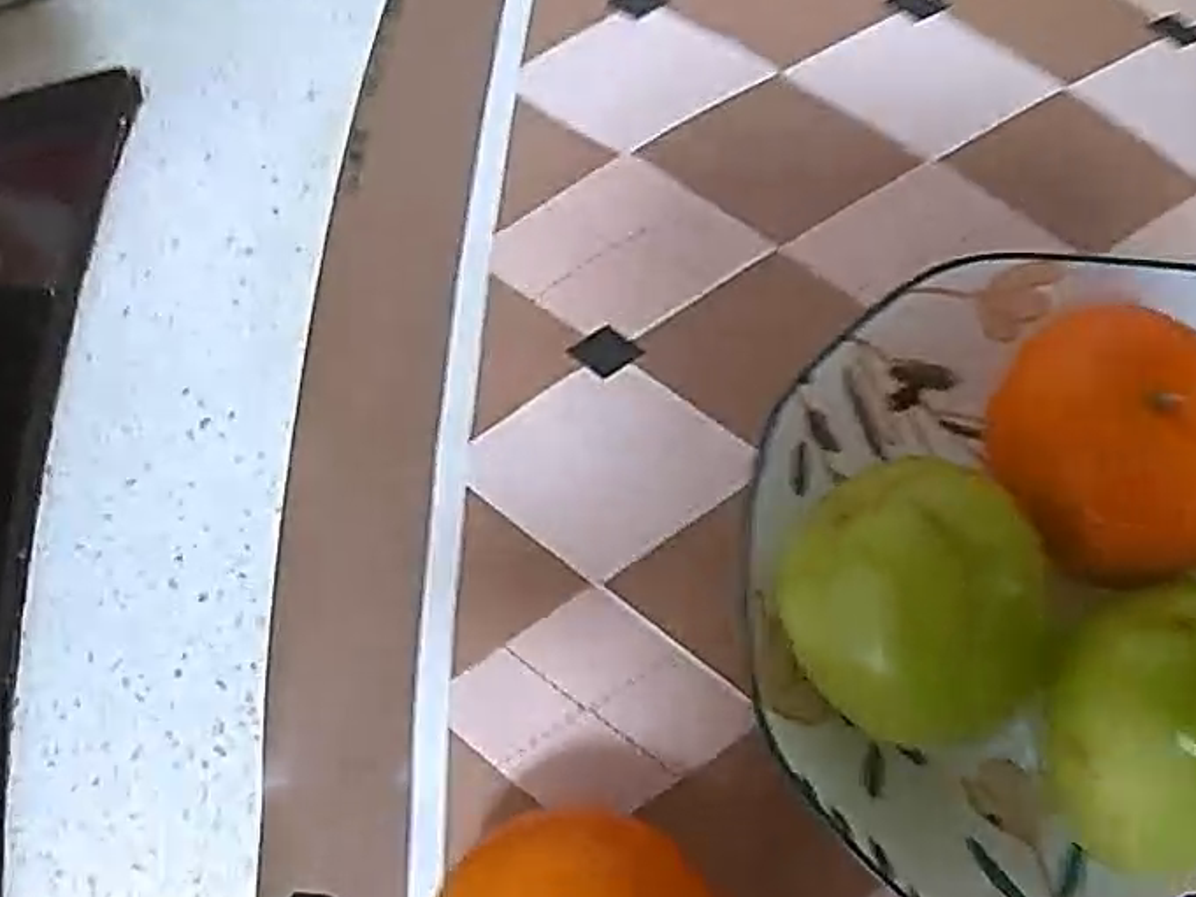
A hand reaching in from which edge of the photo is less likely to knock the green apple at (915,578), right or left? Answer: left
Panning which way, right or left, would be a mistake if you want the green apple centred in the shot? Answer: left
